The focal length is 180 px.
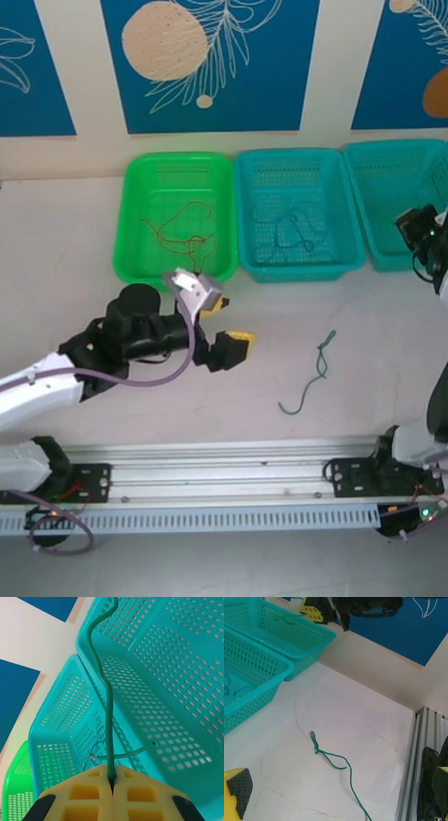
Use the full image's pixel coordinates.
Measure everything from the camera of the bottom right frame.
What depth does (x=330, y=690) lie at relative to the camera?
21.91 inches

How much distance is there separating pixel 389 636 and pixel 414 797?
46.9cm

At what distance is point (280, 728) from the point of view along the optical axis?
40.1cm

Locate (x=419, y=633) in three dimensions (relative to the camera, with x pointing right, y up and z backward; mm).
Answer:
(253, 229, -544)

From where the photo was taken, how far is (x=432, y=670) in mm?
582

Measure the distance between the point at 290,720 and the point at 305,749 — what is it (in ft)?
0.273

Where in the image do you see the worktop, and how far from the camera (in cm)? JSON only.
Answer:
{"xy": [376, 714], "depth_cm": 53.5}

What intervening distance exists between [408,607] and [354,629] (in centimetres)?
17.7

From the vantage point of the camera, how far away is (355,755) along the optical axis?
0.406 m

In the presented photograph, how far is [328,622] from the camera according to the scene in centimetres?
38.5

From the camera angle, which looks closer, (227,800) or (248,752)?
(227,800)

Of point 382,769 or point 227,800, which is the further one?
point 382,769

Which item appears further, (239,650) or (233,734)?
(239,650)

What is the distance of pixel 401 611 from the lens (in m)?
0.536

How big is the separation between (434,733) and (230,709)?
53.9 centimetres

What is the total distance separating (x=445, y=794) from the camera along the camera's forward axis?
0.083 metres

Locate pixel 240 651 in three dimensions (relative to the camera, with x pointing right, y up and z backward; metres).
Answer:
(-0.228, 0.138, -0.439)

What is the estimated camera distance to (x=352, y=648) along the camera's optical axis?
0.659m
